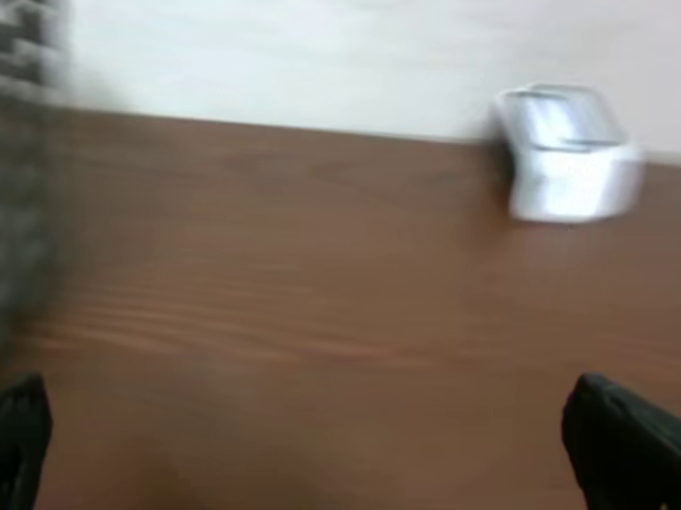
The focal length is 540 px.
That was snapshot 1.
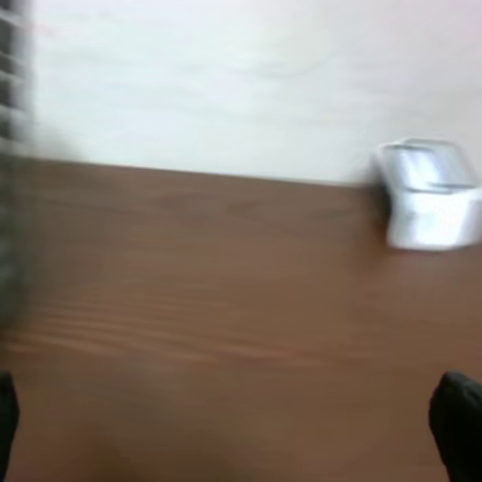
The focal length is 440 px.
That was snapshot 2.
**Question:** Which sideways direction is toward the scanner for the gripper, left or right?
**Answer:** right

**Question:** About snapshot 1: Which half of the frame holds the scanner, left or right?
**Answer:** right

